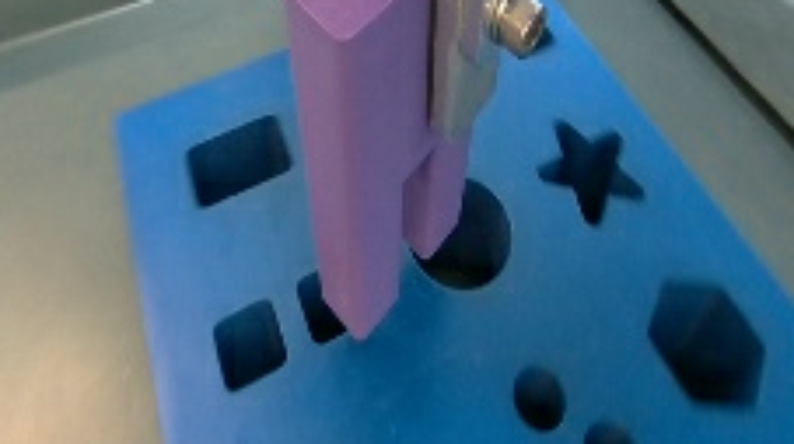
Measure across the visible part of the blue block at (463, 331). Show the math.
True size: about 23.9 cm
Edge pixels: (154, 382), (776, 280)
Size in the image = sqrt((776 - 154)^2 + (382 - 280)^2) = 630 px
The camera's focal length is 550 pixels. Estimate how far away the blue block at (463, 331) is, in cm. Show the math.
Distance from the camera = focal length * true size / size in the image = 550 * 23.9 / 630 = 20.9 cm
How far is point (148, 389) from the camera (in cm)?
24.3
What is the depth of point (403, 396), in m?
0.191
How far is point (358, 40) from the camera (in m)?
0.110
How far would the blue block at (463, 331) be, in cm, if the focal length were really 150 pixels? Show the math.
Distance from the camera = focal length * true size / size in the image = 150 * 23.9 / 630 = 5.7 cm
